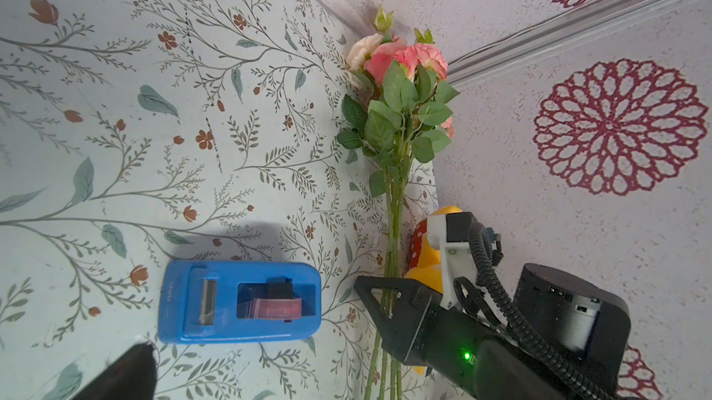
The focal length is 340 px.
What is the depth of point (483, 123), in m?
0.672
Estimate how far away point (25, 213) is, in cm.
18.3
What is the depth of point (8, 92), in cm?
18.8
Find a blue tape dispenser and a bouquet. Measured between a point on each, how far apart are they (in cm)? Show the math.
Blue tape dispenser: pixel (225, 301), depth ≈ 22.9 cm
Bouquet: pixel (398, 119), depth ≈ 43.8 cm
Offset across the image ≈ 22.0 cm
Depth offset = 43.8 - 22.9 = 20.9 cm
Total distance = √(offset across the image² + depth offset²) = √(22.0² + 20.9²) = 30.3 cm
